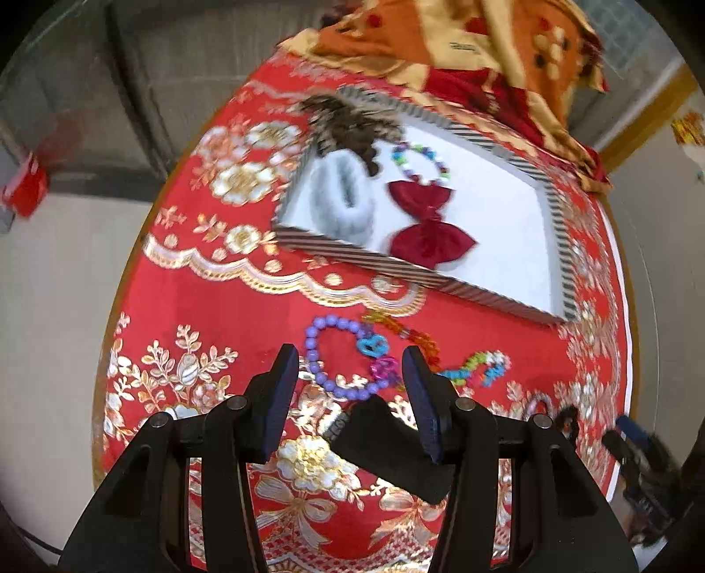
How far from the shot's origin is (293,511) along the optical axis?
6.38 inches

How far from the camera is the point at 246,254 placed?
0.722 ft

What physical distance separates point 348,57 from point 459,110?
0.695ft

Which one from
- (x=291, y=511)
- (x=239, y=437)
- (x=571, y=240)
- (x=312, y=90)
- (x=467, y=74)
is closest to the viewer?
(x=239, y=437)

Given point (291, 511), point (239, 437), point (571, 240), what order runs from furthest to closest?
point (571, 240) > point (291, 511) > point (239, 437)

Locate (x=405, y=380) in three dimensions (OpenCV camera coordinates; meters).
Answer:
(0.025, 0.040, 0.113)

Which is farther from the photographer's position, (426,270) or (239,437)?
(426,270)

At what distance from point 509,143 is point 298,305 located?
442 millimetres

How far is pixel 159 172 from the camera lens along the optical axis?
101.0cm

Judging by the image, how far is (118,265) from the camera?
36.55 inches

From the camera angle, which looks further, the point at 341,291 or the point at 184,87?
the point at 184,87

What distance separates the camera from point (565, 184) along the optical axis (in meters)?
0.378

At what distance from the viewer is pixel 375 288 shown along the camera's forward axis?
0.232 m

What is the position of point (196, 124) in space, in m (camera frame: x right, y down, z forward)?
(-0.594, -0.635, 0.793)

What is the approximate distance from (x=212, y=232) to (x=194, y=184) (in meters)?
0.059

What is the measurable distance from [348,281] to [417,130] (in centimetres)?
23.6

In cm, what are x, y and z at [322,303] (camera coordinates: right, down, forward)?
(-2.2, 1.3, 22.0)

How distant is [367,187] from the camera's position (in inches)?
8.10

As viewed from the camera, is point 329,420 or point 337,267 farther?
point 337,267

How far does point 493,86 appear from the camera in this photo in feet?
1.210

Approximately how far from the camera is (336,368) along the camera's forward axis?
0.206 meters

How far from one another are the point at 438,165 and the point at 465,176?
4.1cm

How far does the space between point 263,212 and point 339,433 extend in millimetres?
197
